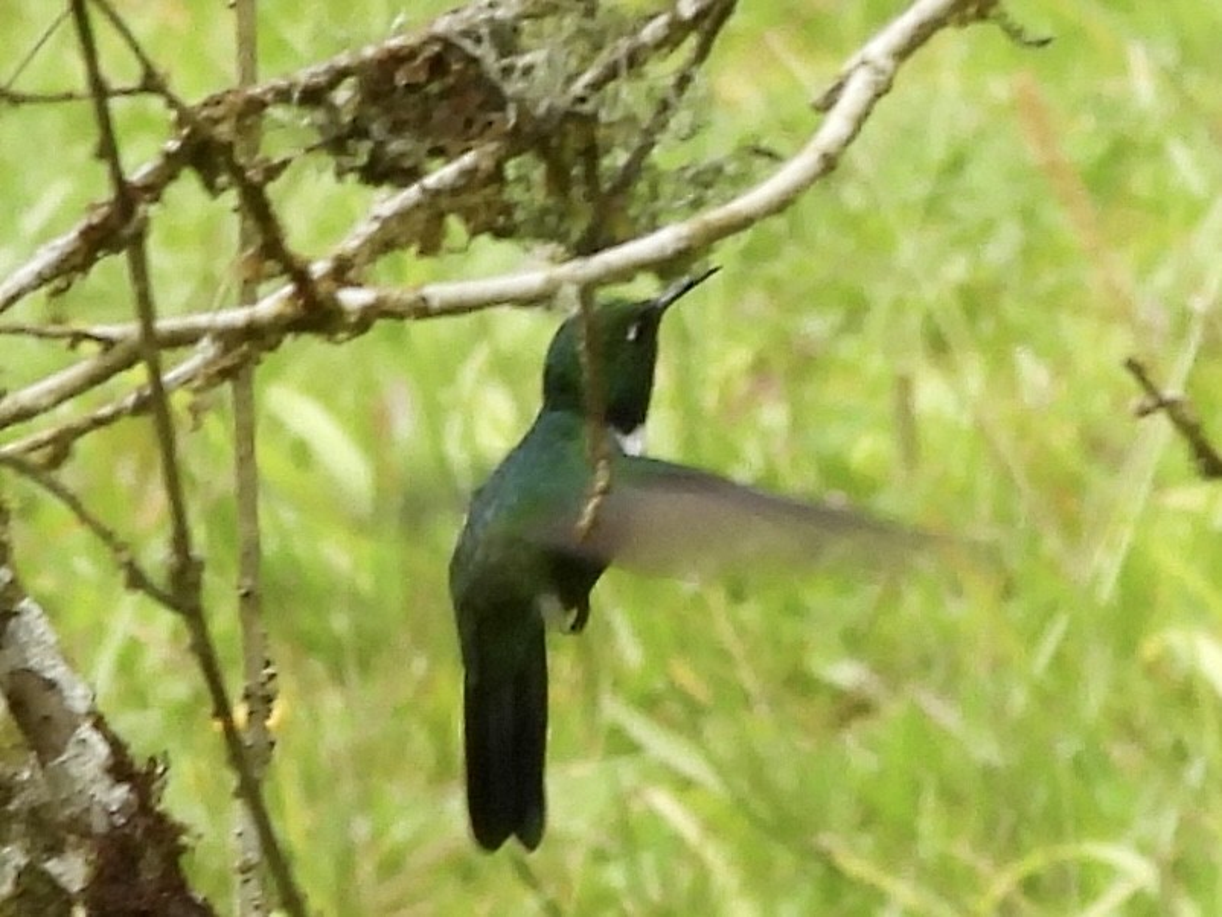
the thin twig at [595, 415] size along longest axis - 4 cm
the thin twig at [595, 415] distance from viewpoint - 45 cm
